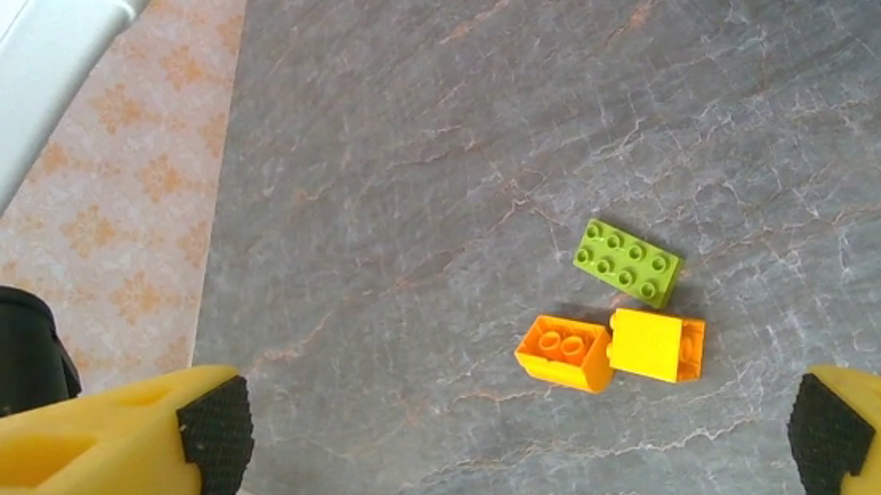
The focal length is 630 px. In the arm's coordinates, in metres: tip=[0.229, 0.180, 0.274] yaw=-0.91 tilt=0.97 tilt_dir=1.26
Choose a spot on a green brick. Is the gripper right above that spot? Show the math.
Green brick: pixel (628, 262)
Going straight down, the gripper lands at: (878, 363)
Gap right in the picture: about -0.121 m
Gap up in the picture: about 0.056 m
Picture right, in the arm's axes = (cos(yaw), sin(yaw)) = (cos(-0.91), sin(-0.91)) = (0.614, -0.790)
Picture up, in the arm's axes = (-sin(yaw), cos(yaw)) = (0.790, 0.614)
Move = gap right * picture right + gap up * picture up = -0.121 * (0.614, -0.790) + 0.056 * (0.790, 0.614) = (-0.030, 0.130) m
Goal = tip + move = (0.229, 0.180) + (-0.030, 0.130) = (0.199, 0.310) m
Length of the move = sqrt((-0.030)^2 + 0.130^2) = 0.133 m
Lined up (within 0.02 m)? 0.133 >= 0.02, so no
